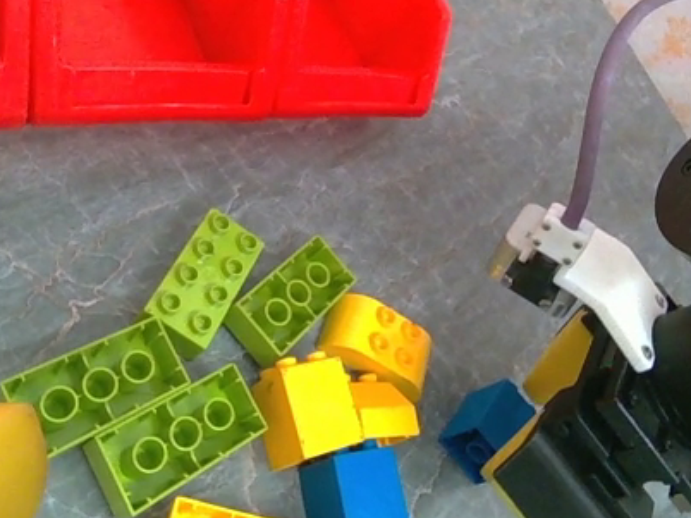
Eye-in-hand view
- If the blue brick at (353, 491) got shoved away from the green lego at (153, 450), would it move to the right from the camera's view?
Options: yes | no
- yes
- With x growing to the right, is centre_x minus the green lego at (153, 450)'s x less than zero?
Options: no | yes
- no
